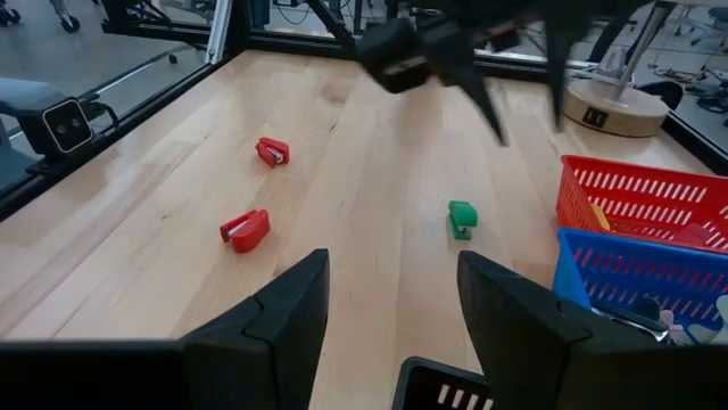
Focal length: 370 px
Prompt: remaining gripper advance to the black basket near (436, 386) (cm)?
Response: 3.4 cm

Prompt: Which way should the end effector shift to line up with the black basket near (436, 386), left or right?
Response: right

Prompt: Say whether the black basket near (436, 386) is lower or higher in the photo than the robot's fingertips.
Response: lower

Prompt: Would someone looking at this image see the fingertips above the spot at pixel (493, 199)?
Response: no

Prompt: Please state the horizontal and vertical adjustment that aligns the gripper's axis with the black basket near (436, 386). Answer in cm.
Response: 2.4 cm to the right, 8.4 cm down

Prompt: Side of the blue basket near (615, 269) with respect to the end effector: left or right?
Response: right

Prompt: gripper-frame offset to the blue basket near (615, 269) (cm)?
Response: 16.9 cm to the right, 7.8 cm down, 12.9 cm forward

